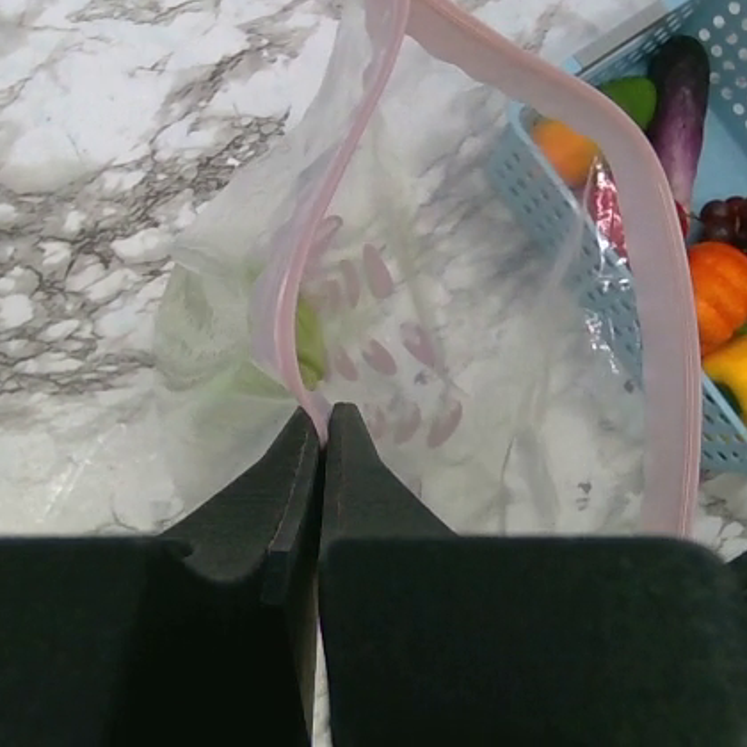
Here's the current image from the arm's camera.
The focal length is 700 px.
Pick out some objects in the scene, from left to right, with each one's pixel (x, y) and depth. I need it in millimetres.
- green vegetable: [637, 96], 473 mm
- purple eggplant: [680, 68], 496 mm

